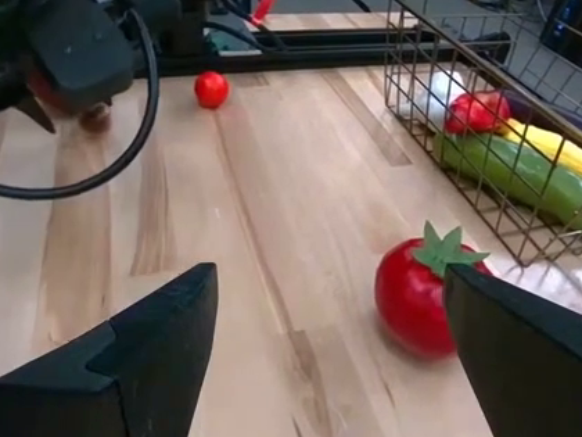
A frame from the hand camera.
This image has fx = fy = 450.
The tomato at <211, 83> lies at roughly 44.1cm from the camera.
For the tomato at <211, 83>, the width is 3.5cm.
